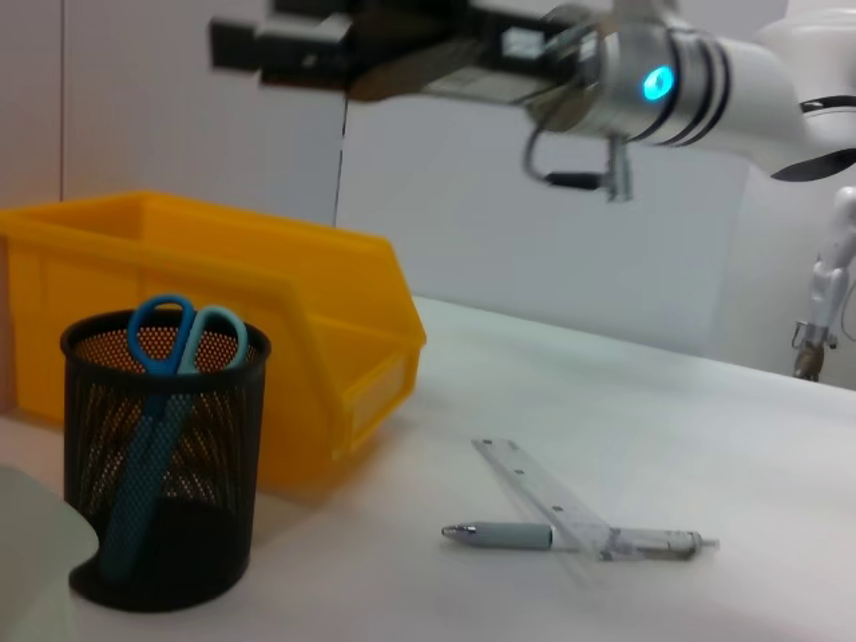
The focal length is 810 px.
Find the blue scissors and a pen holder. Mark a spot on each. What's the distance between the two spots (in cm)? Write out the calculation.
Blue scissors: at (158, 427), depth ≈ 31.2 cm
Pen holder: at (174, 531), depth ≈ 33.2 cm
Offset across the image ≈ 4.5 cm
Depth offset = 33.2 − 31.2 = 2.0 cm
Straight-line distance = √(offset across the image² + depth offset²) = √(4.5² + 2.0²) = 4.9 cm
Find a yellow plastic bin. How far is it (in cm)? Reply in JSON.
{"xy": [325, 290], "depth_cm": 53.5}
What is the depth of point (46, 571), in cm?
26.1
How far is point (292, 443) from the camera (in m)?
0.42
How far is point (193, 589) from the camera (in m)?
0.34
